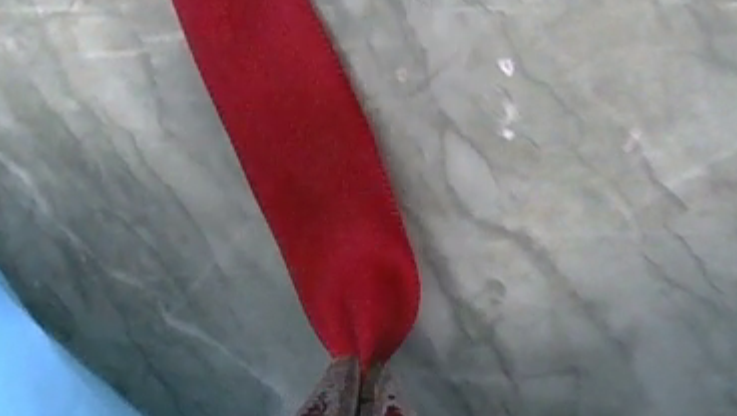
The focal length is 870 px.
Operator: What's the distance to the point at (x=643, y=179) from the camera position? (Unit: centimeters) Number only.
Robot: 14.6
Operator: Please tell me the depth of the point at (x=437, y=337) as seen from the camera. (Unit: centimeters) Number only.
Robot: 16.7
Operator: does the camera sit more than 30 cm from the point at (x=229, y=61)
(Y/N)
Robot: N
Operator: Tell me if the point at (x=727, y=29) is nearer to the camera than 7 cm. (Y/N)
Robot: N
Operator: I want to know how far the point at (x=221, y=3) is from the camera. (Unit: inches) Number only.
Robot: 6.4
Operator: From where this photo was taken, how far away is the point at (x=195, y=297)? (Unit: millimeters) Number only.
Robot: 185
